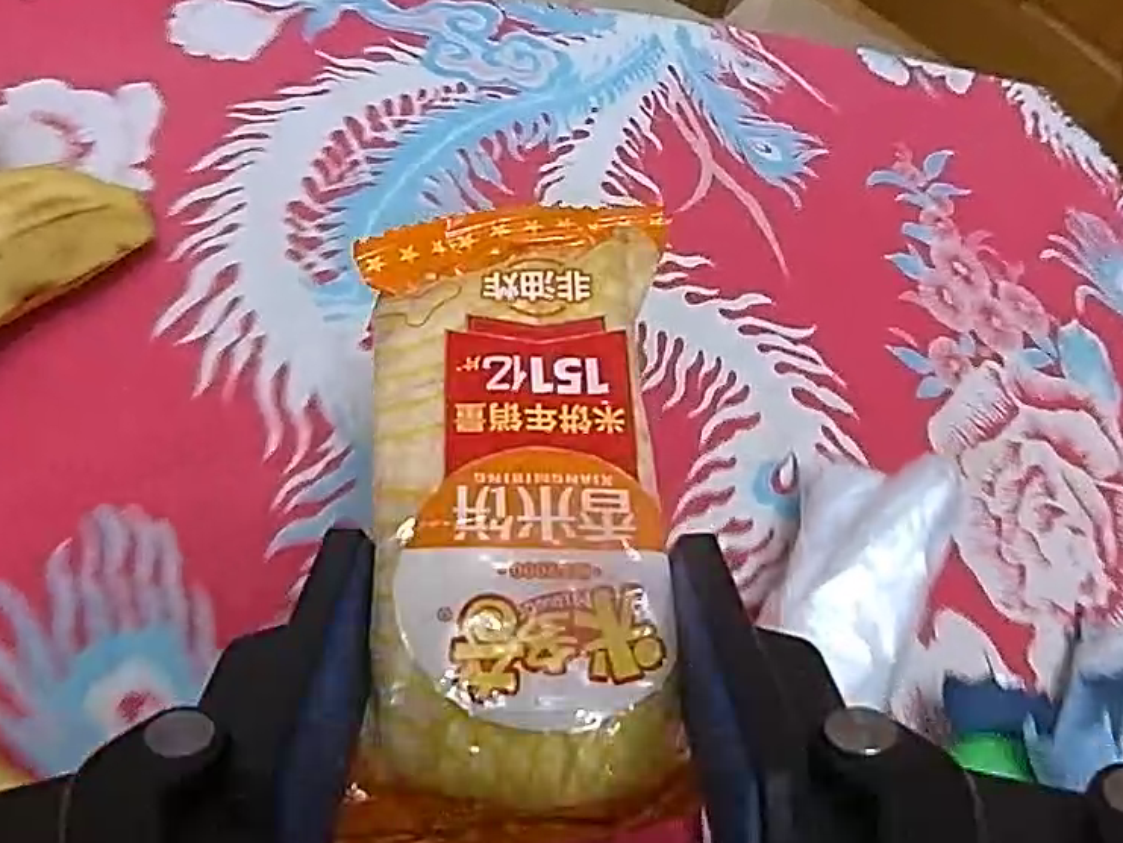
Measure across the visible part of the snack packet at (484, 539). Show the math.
Actual span: about 3.6 cm
Endpoints: (376, 539), (664, 539)
Span in the image = 664 - 376 = 288 px
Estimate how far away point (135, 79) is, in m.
0.26
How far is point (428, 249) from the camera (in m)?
0.14
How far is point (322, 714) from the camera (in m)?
0.08
